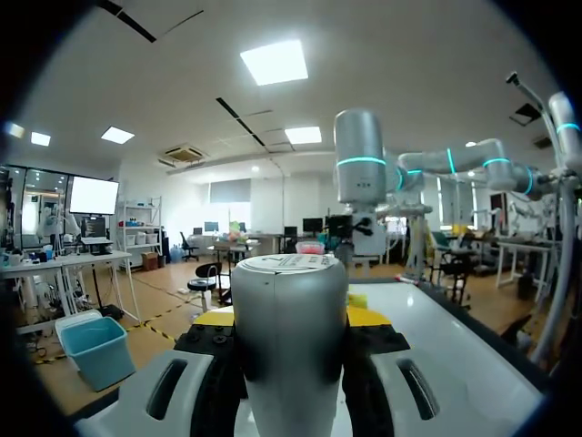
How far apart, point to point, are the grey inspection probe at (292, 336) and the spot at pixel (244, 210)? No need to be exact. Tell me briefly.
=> Looks like 18 feet.
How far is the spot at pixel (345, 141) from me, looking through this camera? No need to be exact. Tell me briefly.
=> Somewhere near 1 foot.
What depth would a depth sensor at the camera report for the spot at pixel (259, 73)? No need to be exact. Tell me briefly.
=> It's roughly 5 feet from the lens.
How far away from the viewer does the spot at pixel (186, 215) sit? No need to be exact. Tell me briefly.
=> I'd estimate 17 feet.
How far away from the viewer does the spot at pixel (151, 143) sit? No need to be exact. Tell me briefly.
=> 9 feet.
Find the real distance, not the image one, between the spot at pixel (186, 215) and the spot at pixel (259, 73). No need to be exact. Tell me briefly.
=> That's roughly 16 feet.
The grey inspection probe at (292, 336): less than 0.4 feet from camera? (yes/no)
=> yes
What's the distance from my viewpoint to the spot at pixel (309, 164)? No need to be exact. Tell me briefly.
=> About 15 feet.
